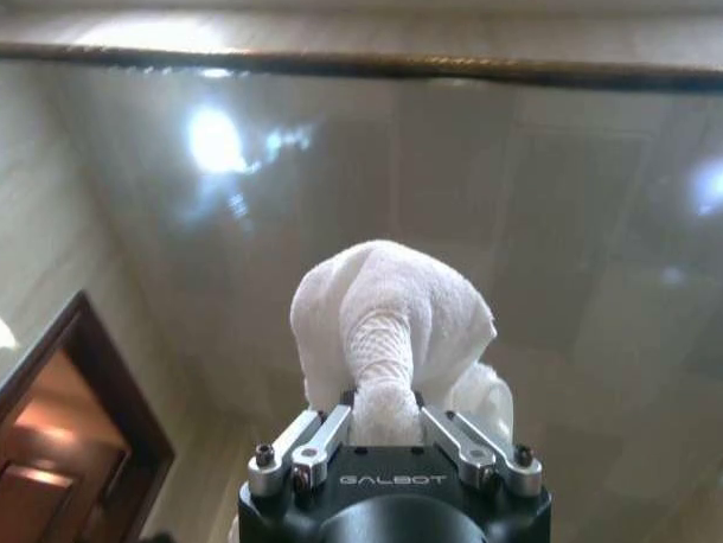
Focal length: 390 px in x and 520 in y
Question: What's the distance to point (23,134) from the camera position?
[A] 254.3 cm
[B] 163.8 cm
[C] 394.6 cm
[D] 105.6 cm
Answer: D

Question: Which has the larger distance to the camera, point (82,342) or point (23,209)?
[A] point (23,209)
[B] point (82,342)
Answer: B

Question: Which object has the greater depth, point (69,145) or point (232,486)?
[A] point (232,486)
[B] point (69,145)
Answer: A

Question: distance from camera to point (213,302)?
[A] 98.0 cm
[B] 203.4 cm
[C] 141.1 cm
Answer: C

Question: Please compute the straight-line distance between point (213,302) and point (232,486).
[A] 68.9 cm
[B] 38.3 cm
[C] 21.3 cm
Answer: A

Question: Quick one: depth of point (53,168)?
[A] 113.1 cm
[B] 38.8 cm
[C] 66.2 cm
[D] 193.1 cm
Answer: A

